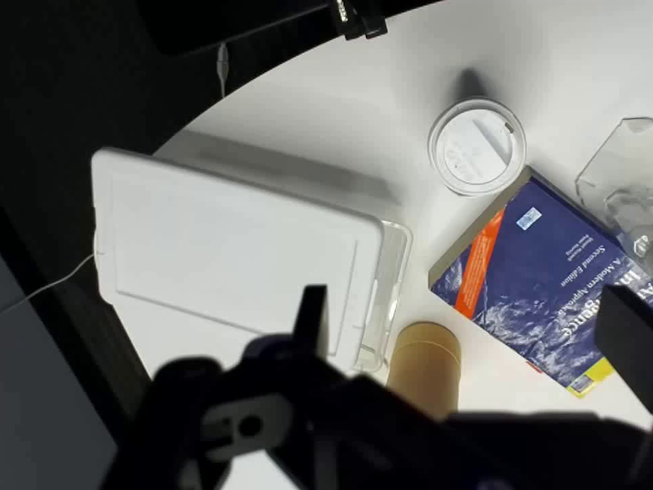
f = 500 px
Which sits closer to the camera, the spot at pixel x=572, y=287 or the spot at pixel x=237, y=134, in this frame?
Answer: the spot at pixel x=572, y=287
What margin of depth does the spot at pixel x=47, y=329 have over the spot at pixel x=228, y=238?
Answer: 1296 millimeters
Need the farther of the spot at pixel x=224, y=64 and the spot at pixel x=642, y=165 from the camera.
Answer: the spot at pixel x=224, y=64
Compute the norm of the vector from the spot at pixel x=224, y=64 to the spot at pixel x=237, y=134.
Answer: 878 millimeters
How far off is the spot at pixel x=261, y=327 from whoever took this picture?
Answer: 597 millimeters
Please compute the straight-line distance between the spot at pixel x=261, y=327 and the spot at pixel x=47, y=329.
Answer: 1566 millimeters
